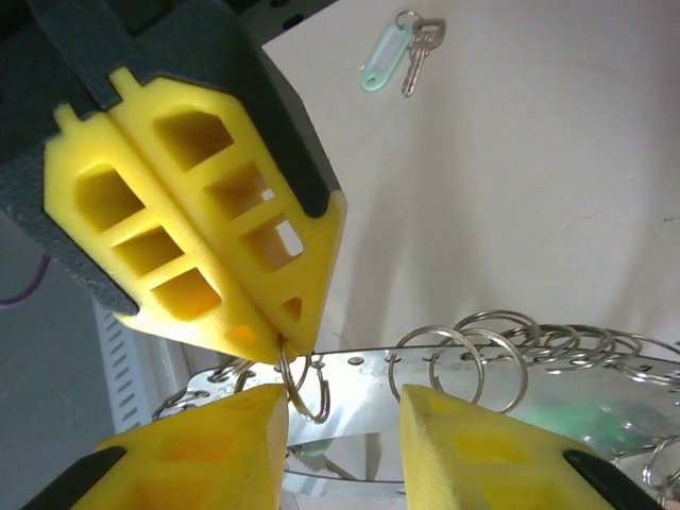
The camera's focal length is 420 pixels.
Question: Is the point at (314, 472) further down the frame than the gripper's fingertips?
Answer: yep

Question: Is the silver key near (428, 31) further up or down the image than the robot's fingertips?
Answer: up

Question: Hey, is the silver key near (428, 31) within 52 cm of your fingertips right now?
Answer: yep

